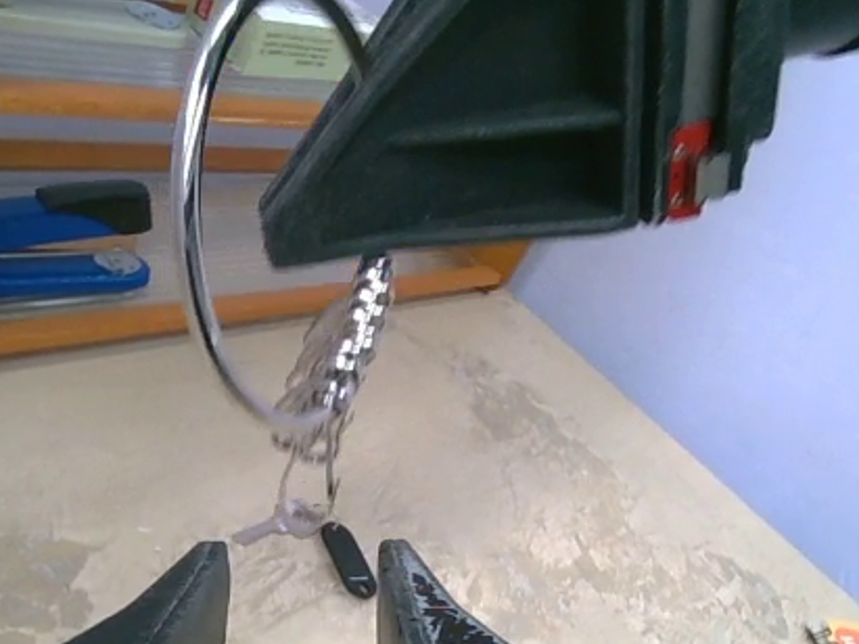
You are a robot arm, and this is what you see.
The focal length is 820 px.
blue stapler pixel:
(44, 249)
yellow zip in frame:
No
